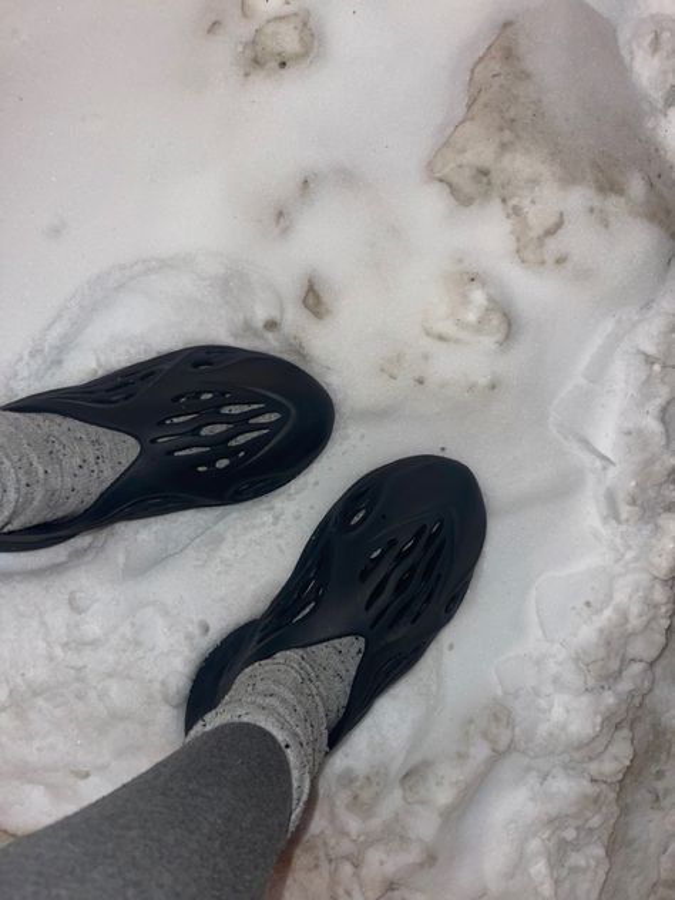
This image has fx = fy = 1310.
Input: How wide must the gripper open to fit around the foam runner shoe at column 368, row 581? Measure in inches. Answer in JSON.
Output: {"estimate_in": 4.6}
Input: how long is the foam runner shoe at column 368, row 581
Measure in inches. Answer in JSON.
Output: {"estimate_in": 10.7}
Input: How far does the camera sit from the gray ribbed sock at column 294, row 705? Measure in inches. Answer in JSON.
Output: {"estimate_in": 32.7}
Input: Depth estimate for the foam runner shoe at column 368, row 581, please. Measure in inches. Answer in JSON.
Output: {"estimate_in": 37.1}
